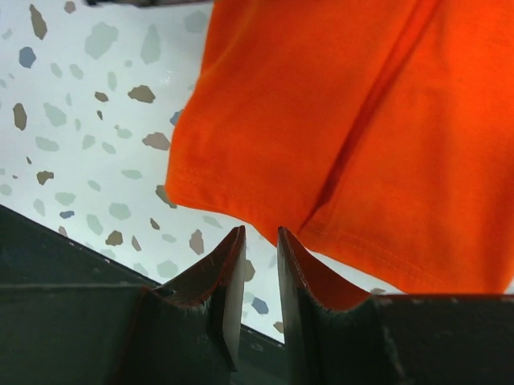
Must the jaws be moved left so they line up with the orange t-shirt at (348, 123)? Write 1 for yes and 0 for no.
0
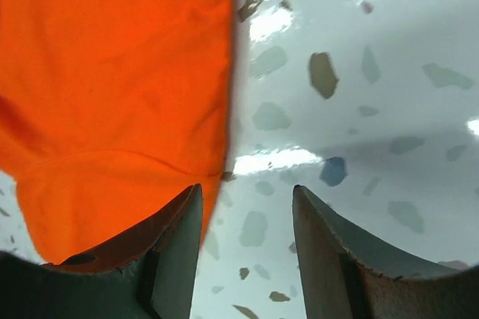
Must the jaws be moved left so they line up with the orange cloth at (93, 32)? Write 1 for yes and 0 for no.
1
